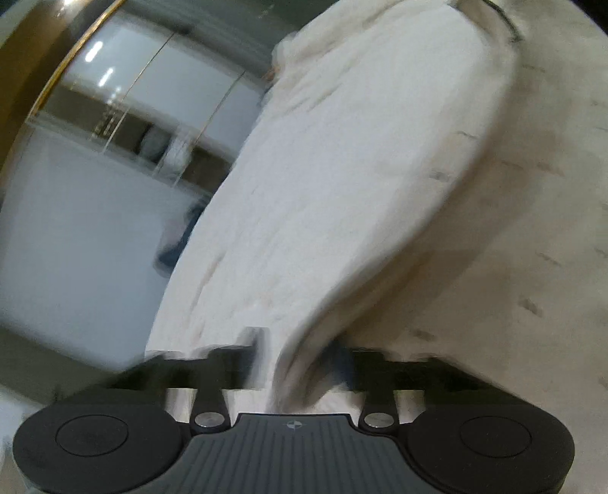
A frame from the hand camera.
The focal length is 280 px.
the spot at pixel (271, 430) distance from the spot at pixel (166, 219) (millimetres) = 2252
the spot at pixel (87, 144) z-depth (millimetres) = 1604
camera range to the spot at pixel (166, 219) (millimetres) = 2018
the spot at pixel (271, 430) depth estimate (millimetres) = 55
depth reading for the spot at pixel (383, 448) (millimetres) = 48
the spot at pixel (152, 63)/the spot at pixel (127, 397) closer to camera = spot at pixel (127, 397)
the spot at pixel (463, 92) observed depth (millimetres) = 272
